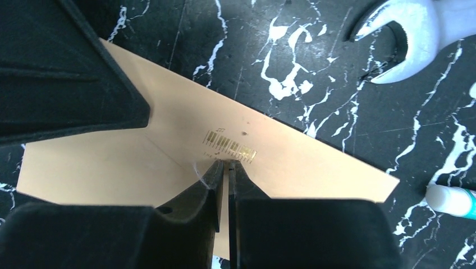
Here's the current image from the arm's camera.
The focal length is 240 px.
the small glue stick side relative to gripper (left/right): right
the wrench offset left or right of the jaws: 0.11 meters right
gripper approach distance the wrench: 0.04 meters
